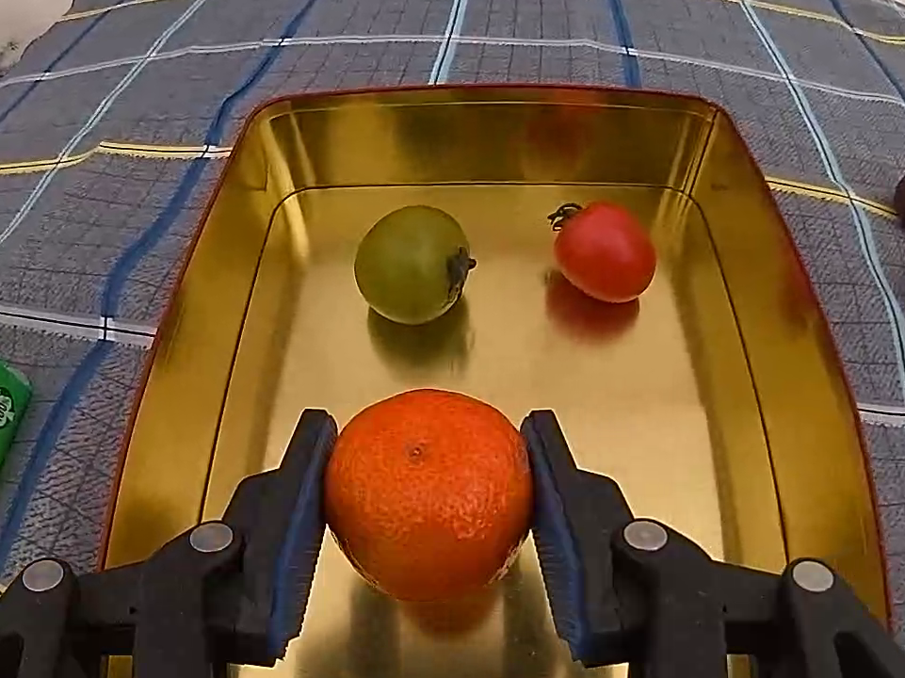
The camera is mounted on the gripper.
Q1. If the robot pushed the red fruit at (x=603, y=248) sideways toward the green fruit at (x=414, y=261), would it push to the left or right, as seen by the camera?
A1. left

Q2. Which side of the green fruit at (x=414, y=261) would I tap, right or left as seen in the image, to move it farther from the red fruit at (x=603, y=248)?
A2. right

